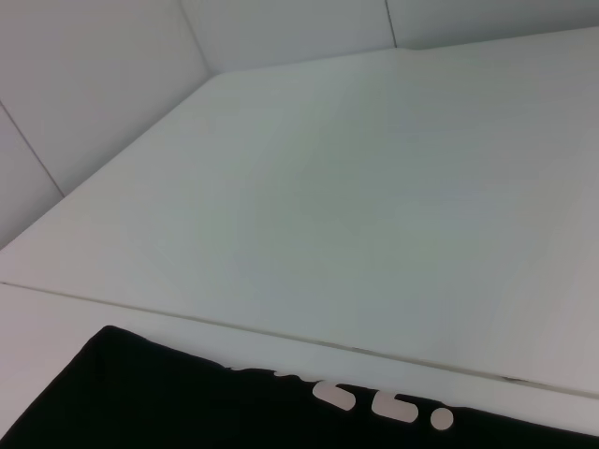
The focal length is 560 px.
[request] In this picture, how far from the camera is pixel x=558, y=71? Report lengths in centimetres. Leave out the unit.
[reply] 69.6
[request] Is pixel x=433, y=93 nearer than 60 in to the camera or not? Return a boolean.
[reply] True
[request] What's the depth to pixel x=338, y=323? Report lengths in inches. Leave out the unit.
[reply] 18.3
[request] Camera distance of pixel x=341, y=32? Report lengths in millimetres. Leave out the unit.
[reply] 960
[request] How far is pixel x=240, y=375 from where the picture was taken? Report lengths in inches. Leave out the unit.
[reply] 17.7
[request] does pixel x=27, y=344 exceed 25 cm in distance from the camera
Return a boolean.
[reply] True
